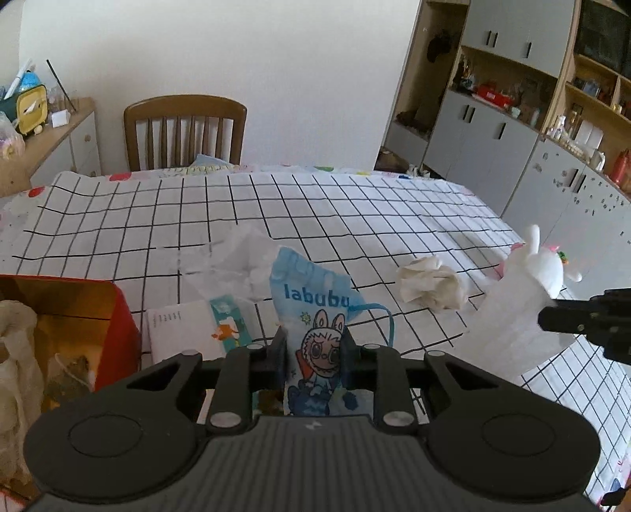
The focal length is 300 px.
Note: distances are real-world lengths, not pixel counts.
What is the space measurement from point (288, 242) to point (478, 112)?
2324 millimetres

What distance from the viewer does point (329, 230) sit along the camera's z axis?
1.326 feet

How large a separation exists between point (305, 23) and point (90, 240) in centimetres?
105.7

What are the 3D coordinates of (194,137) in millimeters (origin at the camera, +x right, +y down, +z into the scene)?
(-424, -447, 930)

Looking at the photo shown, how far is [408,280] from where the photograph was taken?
0.322 metres

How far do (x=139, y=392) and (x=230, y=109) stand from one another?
0.979 m

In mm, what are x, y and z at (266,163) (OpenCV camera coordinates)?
(-198, -424, 1207)

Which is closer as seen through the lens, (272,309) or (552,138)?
(272,309)

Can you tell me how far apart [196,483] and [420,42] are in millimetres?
3372

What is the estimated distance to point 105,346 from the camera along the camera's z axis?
15.1 cm

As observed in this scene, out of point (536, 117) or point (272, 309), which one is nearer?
point (272, 309)

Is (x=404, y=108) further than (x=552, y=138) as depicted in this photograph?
Yes

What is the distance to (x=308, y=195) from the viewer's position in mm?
464

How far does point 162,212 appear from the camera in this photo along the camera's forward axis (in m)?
0.363

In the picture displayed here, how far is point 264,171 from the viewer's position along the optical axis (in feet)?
1.650

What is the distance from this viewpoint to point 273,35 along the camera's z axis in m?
0.839

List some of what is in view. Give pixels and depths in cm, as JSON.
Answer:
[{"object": "blue drawstring pouch", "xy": [316, 315], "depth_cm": 13.5}, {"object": "red box", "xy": [99, 315], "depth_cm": 21.4}]

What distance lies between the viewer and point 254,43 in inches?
33.04
